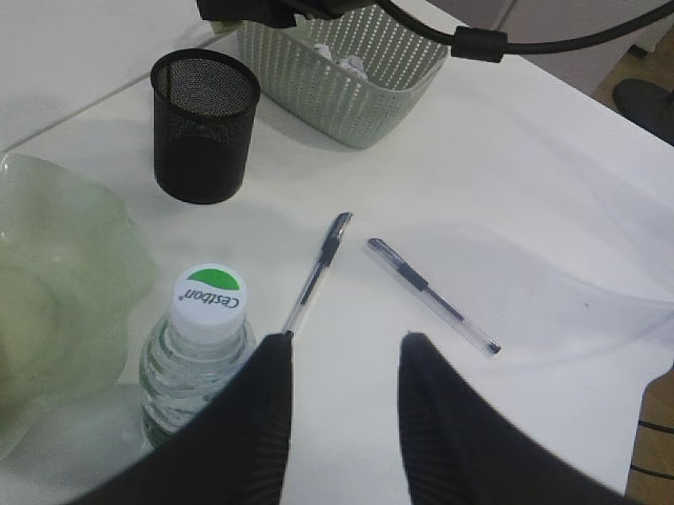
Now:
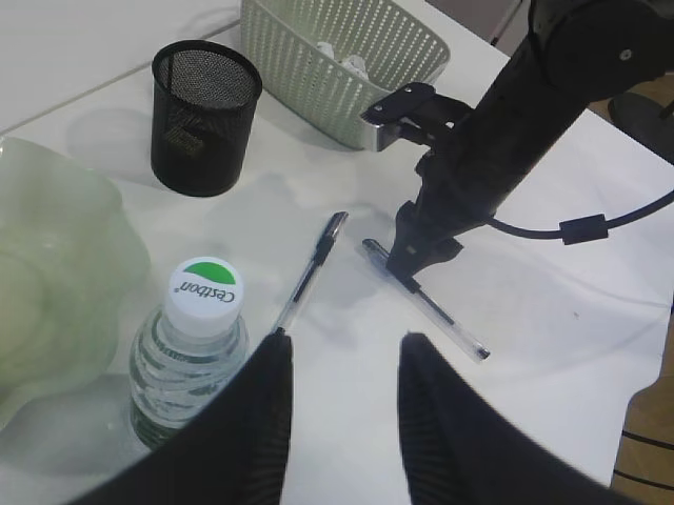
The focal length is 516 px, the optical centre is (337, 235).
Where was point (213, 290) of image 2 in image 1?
[217, 297]
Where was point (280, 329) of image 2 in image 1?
[288, 333]
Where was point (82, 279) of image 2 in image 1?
[90, 290]
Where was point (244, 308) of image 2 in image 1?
[250, 313]
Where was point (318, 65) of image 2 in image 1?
[316, 67]
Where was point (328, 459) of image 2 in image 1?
[341, 460]
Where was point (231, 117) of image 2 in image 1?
[231, 123]
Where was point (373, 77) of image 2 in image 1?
[372, 76]
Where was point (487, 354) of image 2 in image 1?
[497, 348]
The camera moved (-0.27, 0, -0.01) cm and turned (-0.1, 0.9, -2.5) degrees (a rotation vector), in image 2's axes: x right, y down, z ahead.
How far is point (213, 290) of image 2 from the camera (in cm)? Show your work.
Same point in image 1: (217, 297)
Lens distortion: small
With the camera's turn undone = (217, 297) rotated by (0.1, -0.9, 2.5) degrees = (206, 291)
Shift in x = 206 − 213 = -7 px, too small to triangulate
Depth by eye ≈ 21.6 cm
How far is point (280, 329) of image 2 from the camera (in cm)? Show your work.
Same point in image 1: (288, 333)
Lens distortion: small
With the camera's turn undone = (288, 333) rotated by (0.1, -0.9, 2.5) degrees = (276, 330)
Shift in x = 276 − 280 = -4 px, too small to triangulate
Depth by eye ≈ 40.8 cm
